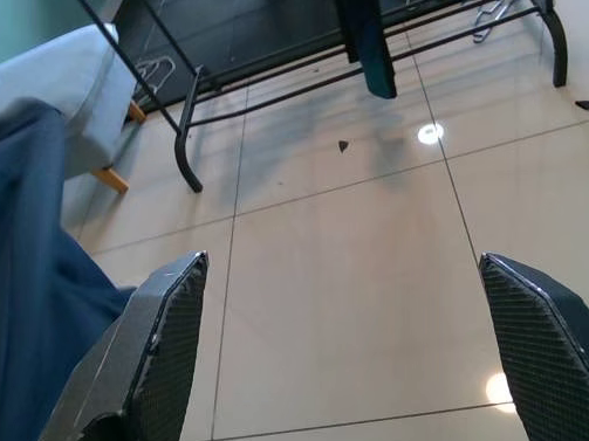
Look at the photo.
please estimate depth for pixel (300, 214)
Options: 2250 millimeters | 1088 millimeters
1088 millimeters
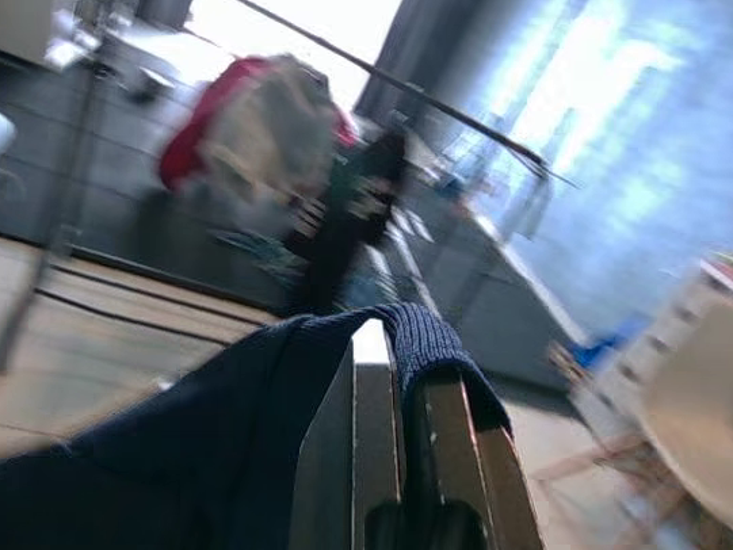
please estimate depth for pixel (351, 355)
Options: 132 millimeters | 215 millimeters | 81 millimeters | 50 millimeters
81 millimeters
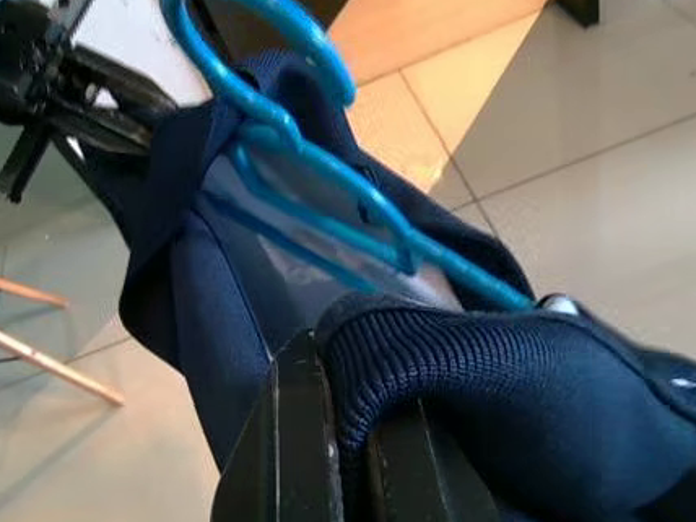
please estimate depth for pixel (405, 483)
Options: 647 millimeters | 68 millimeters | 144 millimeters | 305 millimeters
68 millimeters
